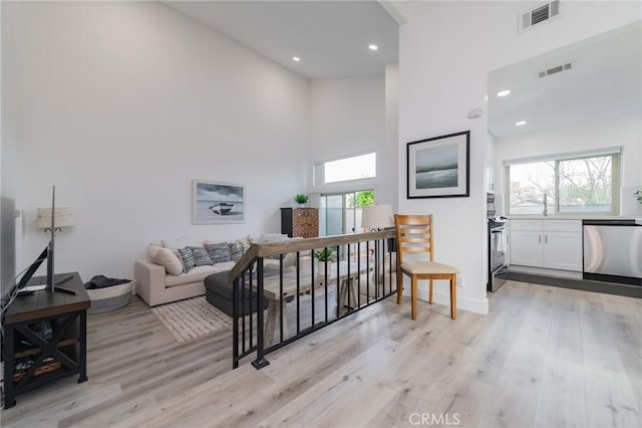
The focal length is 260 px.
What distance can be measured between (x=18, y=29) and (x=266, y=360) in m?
5.07

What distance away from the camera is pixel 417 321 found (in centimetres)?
250

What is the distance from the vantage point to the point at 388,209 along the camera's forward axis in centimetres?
327

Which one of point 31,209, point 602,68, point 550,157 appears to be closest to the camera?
point 602,68

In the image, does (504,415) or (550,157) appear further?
(550,157)

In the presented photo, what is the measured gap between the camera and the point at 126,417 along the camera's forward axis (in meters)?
1.58

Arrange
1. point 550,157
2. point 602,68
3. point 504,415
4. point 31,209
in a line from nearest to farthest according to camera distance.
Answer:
point 504,415, point 602,68, point 31,209, point 550,157

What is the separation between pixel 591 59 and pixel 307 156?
5721mm

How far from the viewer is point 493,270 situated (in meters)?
3.64

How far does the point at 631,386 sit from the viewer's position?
5.26ft

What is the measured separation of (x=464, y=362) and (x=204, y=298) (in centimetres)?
344

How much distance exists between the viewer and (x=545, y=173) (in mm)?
5066

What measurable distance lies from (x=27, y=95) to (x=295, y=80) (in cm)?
522

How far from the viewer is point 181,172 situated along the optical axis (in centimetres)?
501

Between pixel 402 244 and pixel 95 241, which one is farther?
pixel 95 241

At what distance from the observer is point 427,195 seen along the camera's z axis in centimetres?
311

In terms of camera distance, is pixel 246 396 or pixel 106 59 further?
pixel 106 59

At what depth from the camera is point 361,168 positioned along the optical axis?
6.46 meters

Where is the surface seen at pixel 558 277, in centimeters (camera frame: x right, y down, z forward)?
(399, 107, 438)

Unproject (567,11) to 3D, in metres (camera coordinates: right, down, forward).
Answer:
(2.12, -1.74, 2.24)

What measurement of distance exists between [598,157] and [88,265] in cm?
861

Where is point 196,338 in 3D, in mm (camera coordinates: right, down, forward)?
(-1259, 1249, 2625)

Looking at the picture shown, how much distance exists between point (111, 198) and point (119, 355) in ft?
9.60
